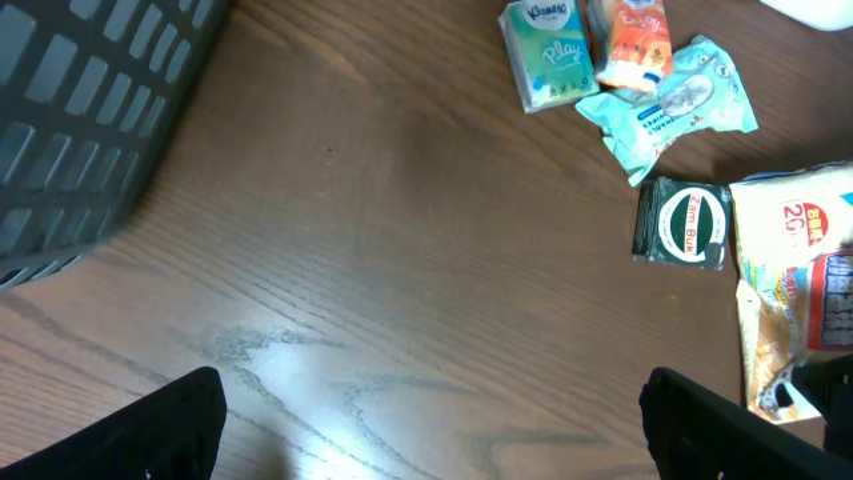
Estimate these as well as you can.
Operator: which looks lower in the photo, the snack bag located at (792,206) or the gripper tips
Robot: The gripper tips
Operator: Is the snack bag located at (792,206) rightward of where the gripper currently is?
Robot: Yes
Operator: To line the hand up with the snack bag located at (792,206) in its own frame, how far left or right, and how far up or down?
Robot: 11.2 in right, 2.0 in down
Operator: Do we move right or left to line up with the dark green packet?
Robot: Right
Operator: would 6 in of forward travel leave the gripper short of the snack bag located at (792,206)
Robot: Yes
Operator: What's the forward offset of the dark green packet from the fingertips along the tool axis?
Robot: 9.1 in
